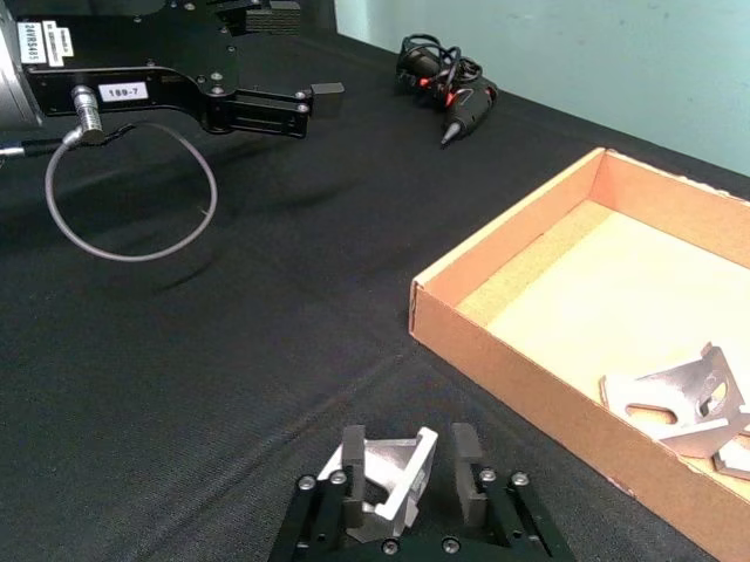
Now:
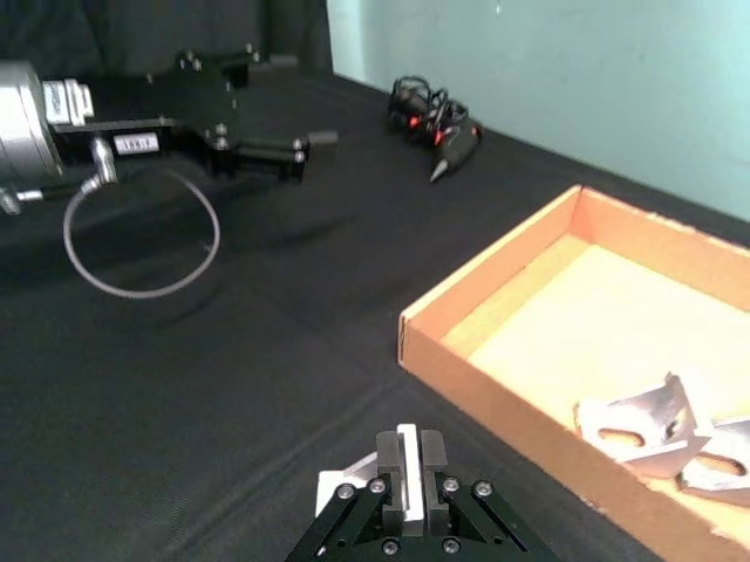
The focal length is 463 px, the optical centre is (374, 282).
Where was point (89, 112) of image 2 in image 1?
[69, 53]
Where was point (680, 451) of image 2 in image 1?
[720, 429]
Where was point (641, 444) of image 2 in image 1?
[673, 421]
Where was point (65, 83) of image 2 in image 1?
[42, 24]
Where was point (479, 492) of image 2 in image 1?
[516, 482]
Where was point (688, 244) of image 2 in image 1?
[721, 209]
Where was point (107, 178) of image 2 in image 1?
[90, 127]
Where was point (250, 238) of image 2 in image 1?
[250, 202]
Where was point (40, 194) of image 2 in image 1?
[21, 150]
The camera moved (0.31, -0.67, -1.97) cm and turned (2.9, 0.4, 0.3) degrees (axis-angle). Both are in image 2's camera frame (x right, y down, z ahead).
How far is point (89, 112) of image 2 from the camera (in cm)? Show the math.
Match in image 1: (69, 53)
Lens distortion: small
Corrected for the turn = (69, 53) rotated by (-2.9, -0.4, -0.3) degrees = (70, 82)
Shift in y = 82 - 112 = -30 px
Pixels from centre = 82 - 282 = -200 px
Depth = (focal length * move down - pixels from centre * move ahead) / shift = (463 * (-0.67) - (-200) * (-1.97)) / (-30) = (-310.21 - 394) / (-30) = -704.21 / (-30) = 23.5 cm
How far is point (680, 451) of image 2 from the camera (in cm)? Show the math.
Match in image 1: (720, 429)
Lens distortion: small
Corrected for the turn = (720, 429) rotated by (-2.9, -0.4, -0.3) degrees = (722, 453)
Shift in x = 722 - 680 = 42 px
Pixels from centre = 722 - 374 = 348 px
Depth = (focal length * move right - pixels from centre * move ahead) / shift = (463 * 0.31 - 348 * (-1.97)) / 42 = (143.53 - (-685.56)) / 42 = 829.09 / 42 = 19.7 cm
